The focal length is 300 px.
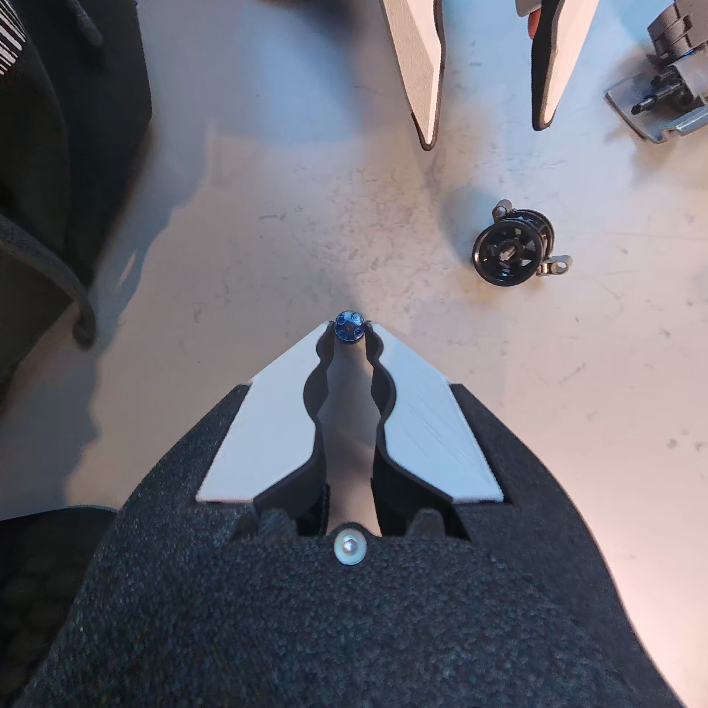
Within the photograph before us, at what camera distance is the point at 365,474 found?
0.504 ft

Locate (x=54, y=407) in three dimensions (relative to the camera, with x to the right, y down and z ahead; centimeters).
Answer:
(-17.0, 3.0, 16.9)

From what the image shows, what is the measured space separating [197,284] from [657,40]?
0.283 meters

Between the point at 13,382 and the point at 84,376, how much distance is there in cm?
4.3

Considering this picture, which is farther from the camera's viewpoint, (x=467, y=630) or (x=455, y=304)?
(x=455, y=304)

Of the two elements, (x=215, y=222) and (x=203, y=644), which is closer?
(x=203, y=644)

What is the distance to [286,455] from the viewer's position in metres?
0.072

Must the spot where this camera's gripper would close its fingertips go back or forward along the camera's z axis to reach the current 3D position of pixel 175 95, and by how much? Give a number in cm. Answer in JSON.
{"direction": "forward", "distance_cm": 3.4}

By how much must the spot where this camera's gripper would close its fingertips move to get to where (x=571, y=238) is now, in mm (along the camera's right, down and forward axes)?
(117, -48, 7)

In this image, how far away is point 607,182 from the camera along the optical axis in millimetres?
162

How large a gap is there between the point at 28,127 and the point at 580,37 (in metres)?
0.227

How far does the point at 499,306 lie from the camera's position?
0.520ft

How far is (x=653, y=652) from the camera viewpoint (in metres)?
0.136

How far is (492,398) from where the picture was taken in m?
0.154

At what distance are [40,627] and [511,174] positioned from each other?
32.3cm

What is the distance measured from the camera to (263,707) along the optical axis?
36mm

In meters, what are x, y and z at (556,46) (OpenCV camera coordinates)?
(0.070, -0.106, 0.102)

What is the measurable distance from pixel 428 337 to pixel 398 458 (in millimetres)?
99

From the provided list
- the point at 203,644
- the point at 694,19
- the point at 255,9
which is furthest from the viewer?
the point at 255,9

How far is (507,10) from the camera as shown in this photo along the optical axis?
0.580 feet

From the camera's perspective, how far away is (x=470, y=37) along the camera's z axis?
177mm

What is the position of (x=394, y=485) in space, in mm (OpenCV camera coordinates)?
(10, 32, 72)

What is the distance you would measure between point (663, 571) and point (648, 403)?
78mm

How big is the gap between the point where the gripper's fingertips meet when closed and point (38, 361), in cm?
18.5

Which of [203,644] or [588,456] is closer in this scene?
[203,644]

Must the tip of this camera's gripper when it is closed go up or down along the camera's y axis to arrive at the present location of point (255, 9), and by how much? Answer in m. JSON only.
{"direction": "up", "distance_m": 0.205}

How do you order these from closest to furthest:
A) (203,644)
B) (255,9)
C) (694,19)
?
1. (203,644)
2. (694,19)
3. (255,9)
